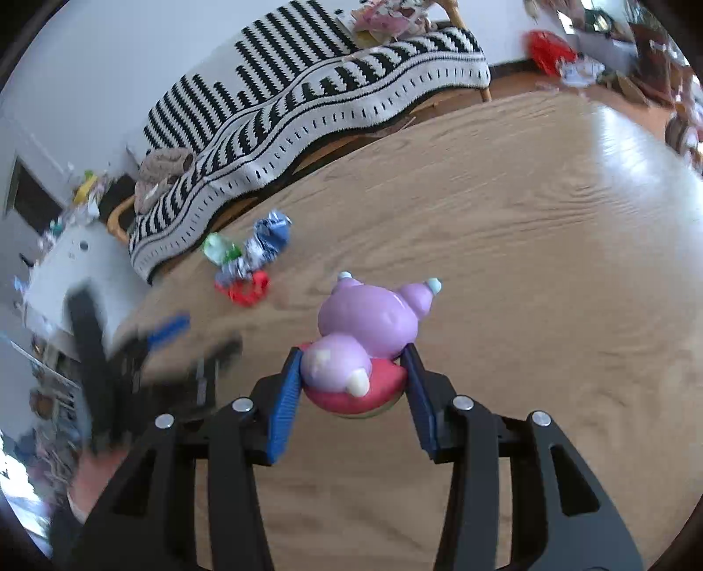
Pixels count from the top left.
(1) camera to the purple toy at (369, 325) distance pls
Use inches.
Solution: roughly 4.3 in
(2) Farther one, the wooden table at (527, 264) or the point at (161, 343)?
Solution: the point at (161, 343)
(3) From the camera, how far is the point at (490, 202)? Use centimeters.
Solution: roughly 18.9 cm
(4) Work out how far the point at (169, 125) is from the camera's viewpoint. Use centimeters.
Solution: roughly 97.3 cm
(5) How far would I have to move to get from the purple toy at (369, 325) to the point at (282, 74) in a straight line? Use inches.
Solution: roughly 51.8 in
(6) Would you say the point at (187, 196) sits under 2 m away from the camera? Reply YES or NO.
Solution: YES
